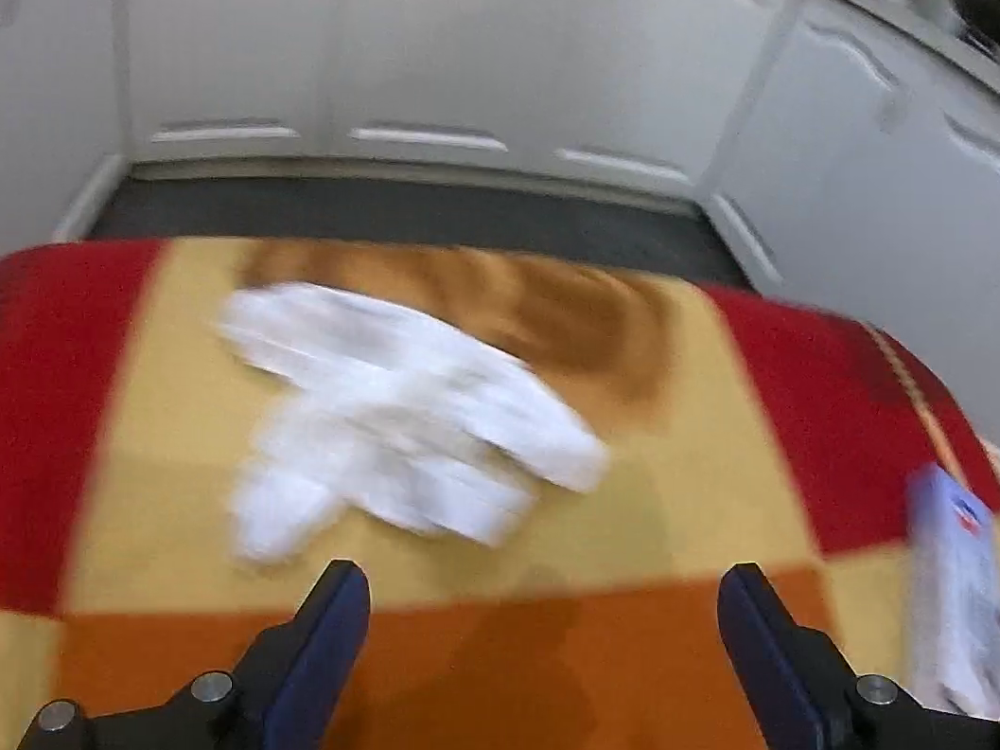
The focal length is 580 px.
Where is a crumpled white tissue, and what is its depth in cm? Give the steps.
Position in the image: (400, 427)
Endpoints: (409, 307), (423, 532)
Size in the image = sqrt((423 - 409)^2 + (532 - 307)^2) = 225 px
Physical size: about 6.7 cm
Distance = focal length * physical size / size in the image = 580 * 6.7 / 225 = 17.3 cm
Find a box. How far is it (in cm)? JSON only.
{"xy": [958, 598], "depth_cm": 18.2}
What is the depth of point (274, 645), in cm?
8.1
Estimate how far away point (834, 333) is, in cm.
30.5
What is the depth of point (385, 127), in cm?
108.7
